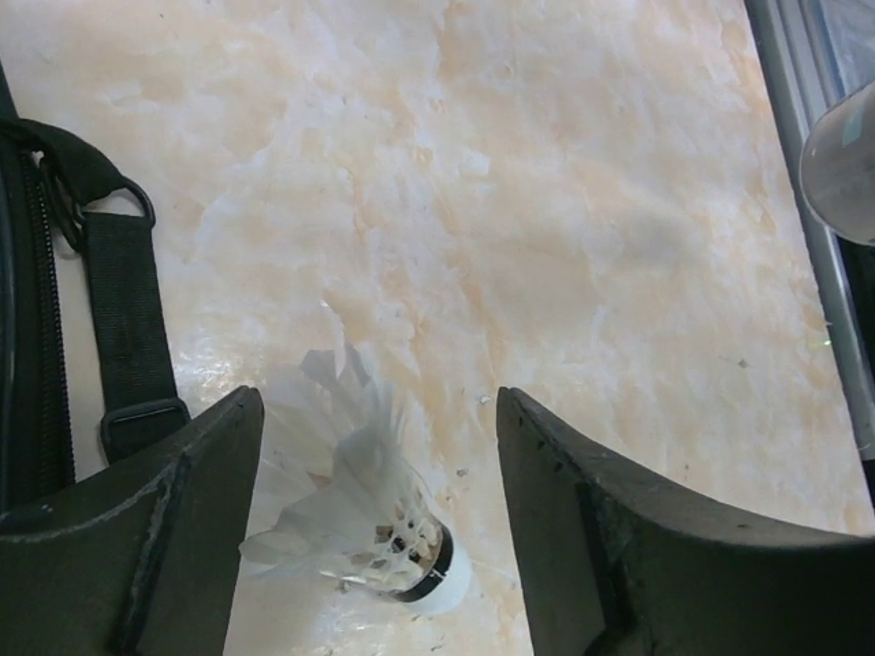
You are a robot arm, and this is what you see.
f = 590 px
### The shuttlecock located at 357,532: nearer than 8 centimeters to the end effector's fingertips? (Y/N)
Y

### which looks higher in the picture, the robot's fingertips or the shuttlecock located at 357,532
the robot's fingertips

